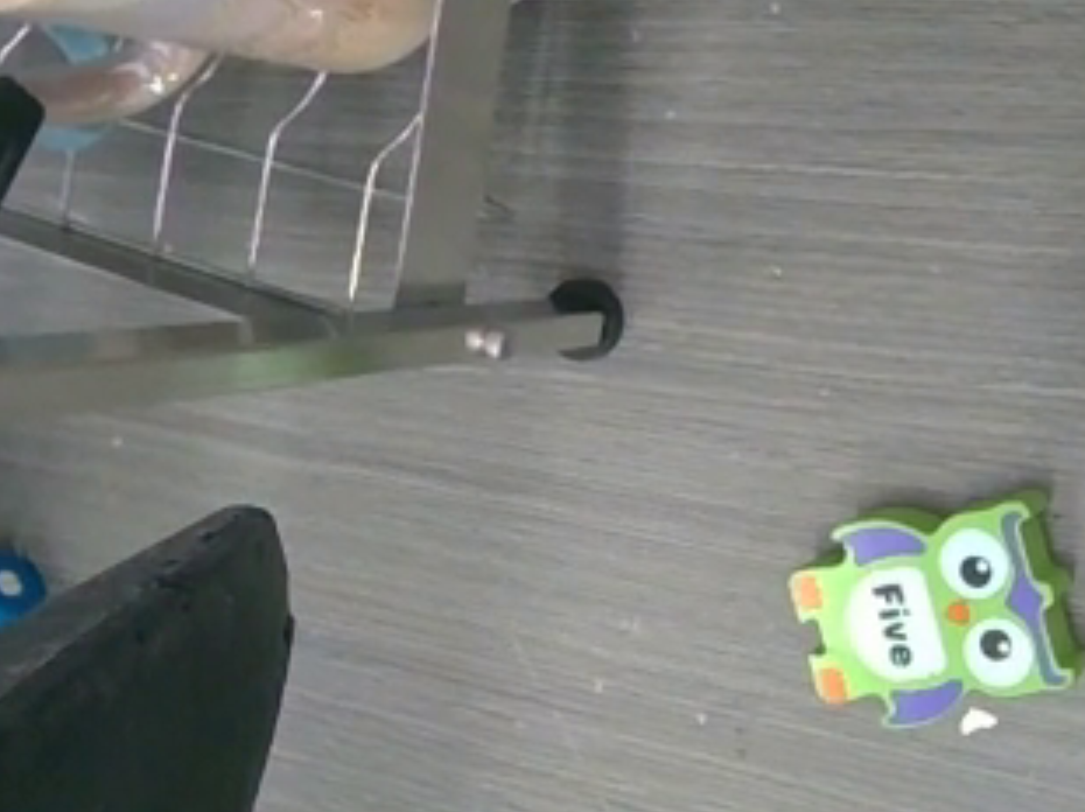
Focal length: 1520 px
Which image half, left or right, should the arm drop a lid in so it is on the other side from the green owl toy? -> Left
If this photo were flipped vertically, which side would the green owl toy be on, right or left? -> Right
